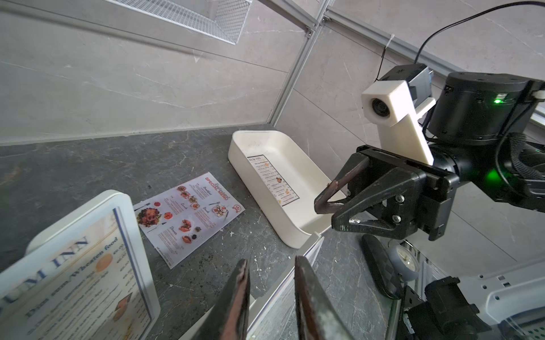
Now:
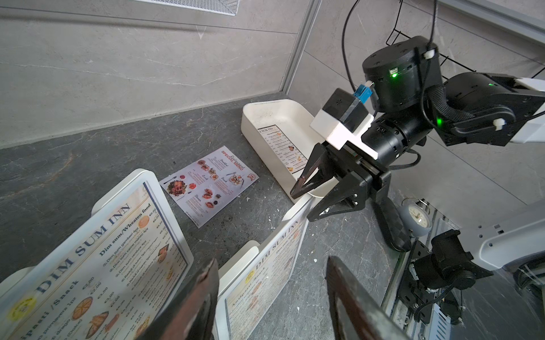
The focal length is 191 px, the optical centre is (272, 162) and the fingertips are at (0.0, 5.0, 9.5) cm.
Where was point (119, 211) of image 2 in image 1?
[71, 247]
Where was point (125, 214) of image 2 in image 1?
[79, 252]
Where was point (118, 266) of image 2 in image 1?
[52, 332]
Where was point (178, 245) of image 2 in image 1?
[144, 292]
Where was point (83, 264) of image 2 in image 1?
out of view
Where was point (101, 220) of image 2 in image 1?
[41, 261]
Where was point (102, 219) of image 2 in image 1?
[43, 259]
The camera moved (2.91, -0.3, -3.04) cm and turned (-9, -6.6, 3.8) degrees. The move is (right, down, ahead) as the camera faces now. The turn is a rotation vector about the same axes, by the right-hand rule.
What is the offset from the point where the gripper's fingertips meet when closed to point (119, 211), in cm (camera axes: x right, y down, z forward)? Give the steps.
Match in image 1: (71, 247)
Lens distortion: small
Corrected for the turn = (71, 247) rotated by (9, 6.6, -3.8) degrees = (126, 217)
Shift in x = 126 − 119 = 7 px, too small to triangulate
Depth ≈ 18.6 cm
Right of the camera ≈ -14.9 cm
Down from the camera ≈ 4.5 cm
Offset = (right, down, depth) − fingertips = (-14.9, 4.5, 18.6) − (0.0, 5.0, 9.5) = (-14.9, -0.5, 9.1) cm
If I closed now, would that point be between the fingertips? no
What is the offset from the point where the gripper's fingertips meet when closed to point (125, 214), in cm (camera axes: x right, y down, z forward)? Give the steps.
Match in image 1: (79, 252)
Lens distortion: small
Corrected for the turn = (79, 252) rotated by (9, 6.6, -3.8) degrees = (133, 221)
Shift in x = 133 − 125 = 8 px, too small to triangulate
Depth ≈ 19.3 cm
Right of the camera ≈ -14.9 cm
Down from the camera ≈ 5.0 cm
Offset = (right, down, depth) − fingertips = (-14.9, 5.0, 19.3) − (0.0, 5.0, 9.5) = (-14.9, 0.0, 9.8) cm
If I closed now, would that point be between the fingertips? no
